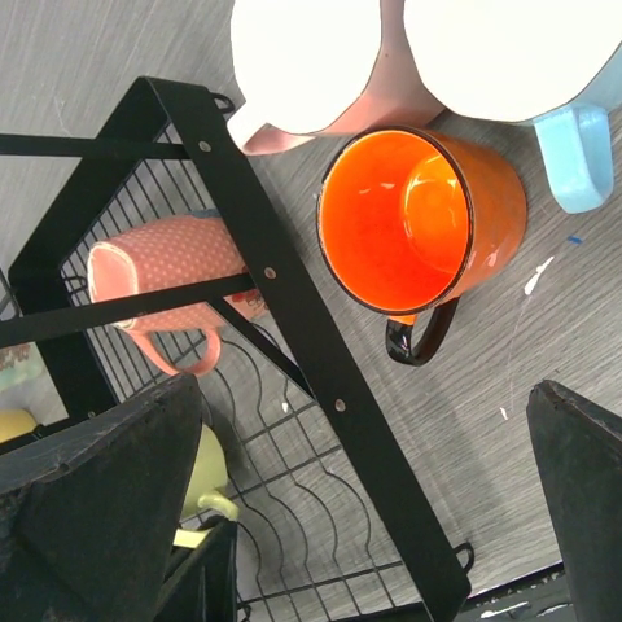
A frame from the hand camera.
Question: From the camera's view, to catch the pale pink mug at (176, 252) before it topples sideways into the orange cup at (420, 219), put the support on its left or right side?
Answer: right

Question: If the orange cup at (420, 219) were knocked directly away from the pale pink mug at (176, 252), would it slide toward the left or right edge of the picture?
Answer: right

